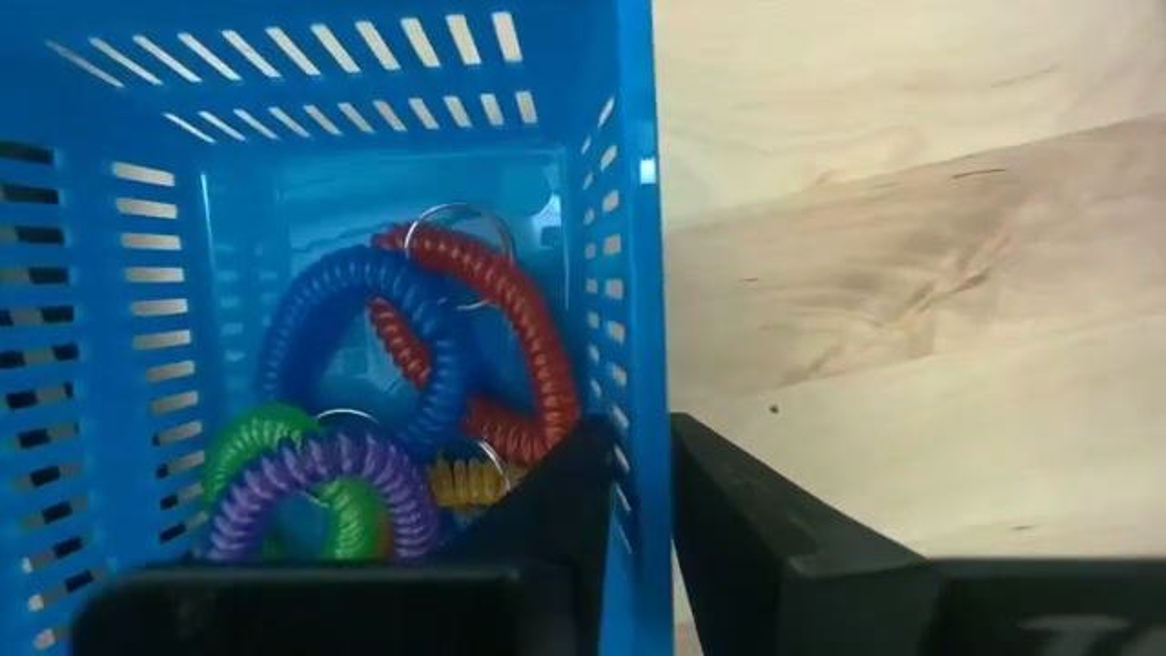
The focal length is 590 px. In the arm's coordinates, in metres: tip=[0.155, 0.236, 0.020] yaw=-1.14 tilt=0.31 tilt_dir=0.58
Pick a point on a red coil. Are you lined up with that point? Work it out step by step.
Red coil: pixel (527, 336)
Spot straight below the gripper: (641, 436)
Offset right in the image ≈ -0.025 m
Offset up in the image ≈ 0.017 m
Image right, in the arm's axes = (cos(yaw), sin(yaw)) = (cos(-1.14), sin(-1.14)) = (0.418, -0.909)
Image up, in the arm's axes = (-sin(yaw), cos(yaw)) = (0.909, 0.418)
Move = offset right × image right + offset up × image up = -0.025 × (0.418, -0.909) + 0.017 × (0.909, 0.418) = (0.005, 0.030) m
Target = tip + move = (0.155, 0.236) + (0.005, 0.030) = (0.160, 0.266) m
Distance to move = √(0.005² + 0.030²) = 0.030 m
Lined up (within 0.02 m)? 0.030 ≥ 0.02, so no
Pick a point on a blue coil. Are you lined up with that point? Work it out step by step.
Blue coil: pixel (337, 312)
Spot straight below the gripper: (641, 436)
Offset right in the image ≈ -0.071 m
Offset up in the image ≈ 0.023 m
Image right, in the arm's axes = (cos(yaw), sin(yaw)) = (cos(-1.14), sin(-1.14)) = (0.418, -0.909)
Image up, in the arm's axes = (-sin(yaw), cos(yaw)) = (0.909, 0.418)
Move = offset right × image right + offset up × image up = -0.071 × (0.418, -0.909) + 0.023 × (0.909, 0.418) = (-0.009, 0.074) m
Target = tip + move = (0.155, 0.236) + (-0.009, 0.074) = (0.146, 0.310) m
Distance to move = √((-0.009)² + 0.074²) = 0.075 m
Lined up (within 0.02 m)? 0.075 ≥ 0.02, so no
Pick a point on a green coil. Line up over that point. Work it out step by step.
Green coil: pixel (239, 438)
Spot straight below the gripper: (641, 436)
Offset right in the image ≈ -0.095 m
Offset up in the image ≈ -0.007 m
Image right, in the arm's axes = (cos(yaw), sin(yaw)) = (cos(-1.14), sin(-1.14)) = (0.418, -0.909)
Image up, in the arm's axes = (-sin(yaw), cos(yaw)) = (0.909, 0.418)
Move = offset right × image right + offset up × image up = -0.095 × (0.418, -0.909) + (-0.007) × (0.909, 0.418) = (-0.046, 0.083) m
Target = tip + move = (0.155, 0.236) + (-0.046, 0.083) = (0.109, 0.319) m
Distance to move = √((-0.046)² + 0.083²) = 0.095 m
Lined up to begin with (within 0.02 m)? 0.095 ≥ 0.02, so no
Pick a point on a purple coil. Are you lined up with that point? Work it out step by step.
Purple coil: pixel (321, 511)
Spot straight below the gripper: (641, 436)
Offset right in the image ≈ -0.077 m
Offset up in the image ≈ -0.026 m
Image right, in the arm's axes = (cos(yaw), sin(yaw)) = (cos(-1.14), sin(-1.14)) = (0.418, -0.909)
Image up, in the arm's axes = (-sin(yaw), cos(yaw)) = (0.909, 0.418)
Move = offset right × image right + offset up × image up = -0.077 × (0.418, -0.909) + (-0.026) × (0.909, 0.418) = (-0.056, 0.059) m
Target = tip + move = (0.155, 0.236) + (-0.056, 0.059) = (0.099, 0.295) m
Distance to move = √((-0.056)² + 0.059²) = 0.081 m
Lined up (within 0.02 m)? 0.081 ≥ 0.02, so no
